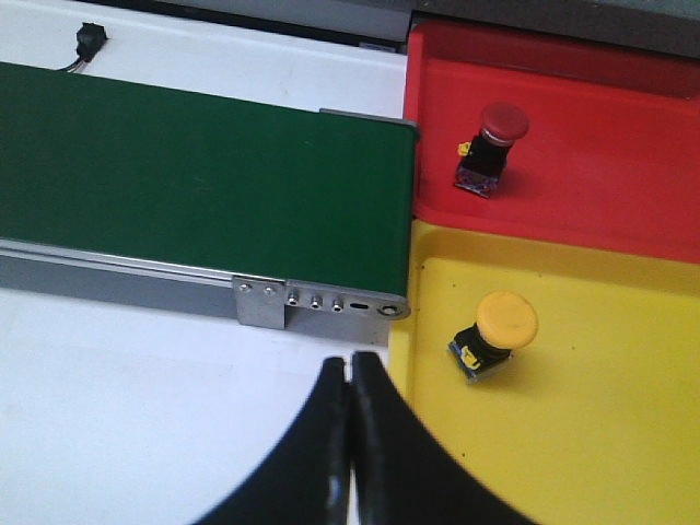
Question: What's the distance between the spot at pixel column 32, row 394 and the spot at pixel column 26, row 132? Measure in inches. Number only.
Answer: 6.9

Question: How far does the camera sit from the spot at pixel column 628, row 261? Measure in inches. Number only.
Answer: 16.4

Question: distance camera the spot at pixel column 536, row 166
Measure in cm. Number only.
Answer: 49.6

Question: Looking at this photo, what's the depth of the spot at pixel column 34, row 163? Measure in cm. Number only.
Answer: 36.3

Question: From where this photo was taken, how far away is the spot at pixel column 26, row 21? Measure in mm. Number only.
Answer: 546

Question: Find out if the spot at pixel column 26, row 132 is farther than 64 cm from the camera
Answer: no

